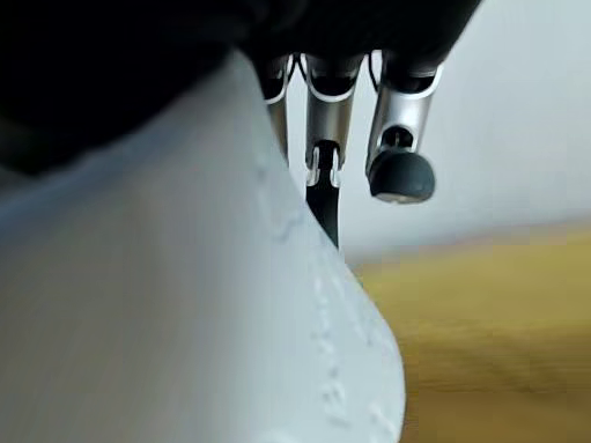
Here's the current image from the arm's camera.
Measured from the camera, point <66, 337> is 4.7 cm away.
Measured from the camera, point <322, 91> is 13.0 cm away.
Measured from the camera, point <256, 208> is 7.4 cm away.
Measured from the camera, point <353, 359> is 9.1 cm away.
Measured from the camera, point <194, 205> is 5.1 cm away.
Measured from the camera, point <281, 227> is 7.9 cm away.
